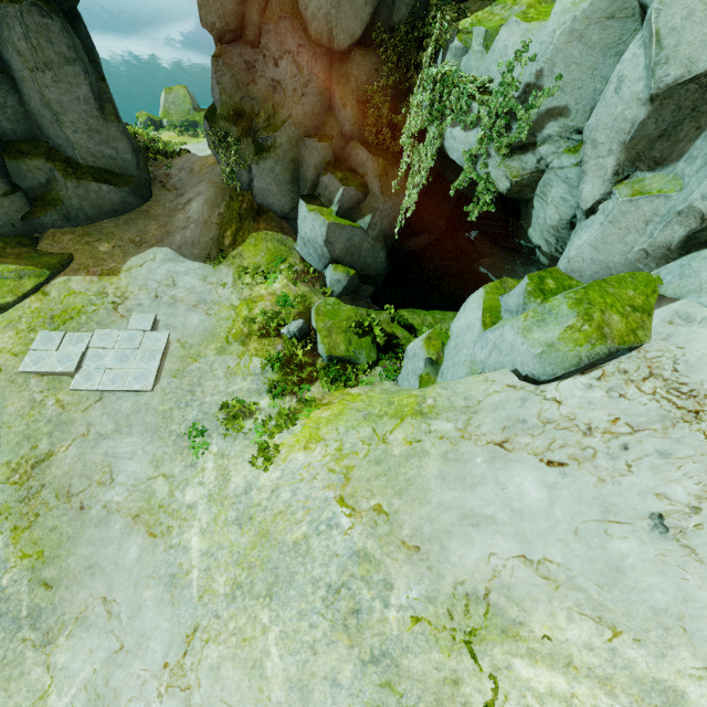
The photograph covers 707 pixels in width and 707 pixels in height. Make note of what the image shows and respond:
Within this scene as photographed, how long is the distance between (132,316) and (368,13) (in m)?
12.3

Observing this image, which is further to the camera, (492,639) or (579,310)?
(579,310)

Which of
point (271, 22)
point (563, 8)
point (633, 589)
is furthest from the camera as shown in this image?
point (271, 22)

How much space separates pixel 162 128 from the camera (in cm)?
2847

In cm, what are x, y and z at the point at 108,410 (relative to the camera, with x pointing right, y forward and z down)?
(-759, 1096, 176)

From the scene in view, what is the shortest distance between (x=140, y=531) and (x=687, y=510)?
11.1 metres

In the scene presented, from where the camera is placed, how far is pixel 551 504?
5512 millimetres

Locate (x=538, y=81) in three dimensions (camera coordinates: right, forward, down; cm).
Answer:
(358, 684, -527)

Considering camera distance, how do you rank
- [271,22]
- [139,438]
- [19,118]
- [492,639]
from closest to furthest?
1. [492,639]
2. [139,438]
3. [271,22]
4. [19,118]

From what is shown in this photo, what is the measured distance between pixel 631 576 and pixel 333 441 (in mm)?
5558

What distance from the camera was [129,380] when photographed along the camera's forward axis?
452 inches

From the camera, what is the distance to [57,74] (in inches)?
505

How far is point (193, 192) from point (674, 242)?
17.2 m

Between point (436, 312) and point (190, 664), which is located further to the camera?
point (436, 312)

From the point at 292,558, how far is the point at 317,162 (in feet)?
40.2

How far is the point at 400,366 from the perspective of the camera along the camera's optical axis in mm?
12672

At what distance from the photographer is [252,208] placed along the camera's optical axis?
14.3 m

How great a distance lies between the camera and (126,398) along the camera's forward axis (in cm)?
1125

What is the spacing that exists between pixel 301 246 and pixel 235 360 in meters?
5.29

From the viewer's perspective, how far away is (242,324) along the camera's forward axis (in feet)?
42.9

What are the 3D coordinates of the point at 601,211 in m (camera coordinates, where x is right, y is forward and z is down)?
(4.70, 6.70, -2.69)

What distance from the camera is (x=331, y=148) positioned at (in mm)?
12430

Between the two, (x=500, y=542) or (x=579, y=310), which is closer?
(x=500, y=542)
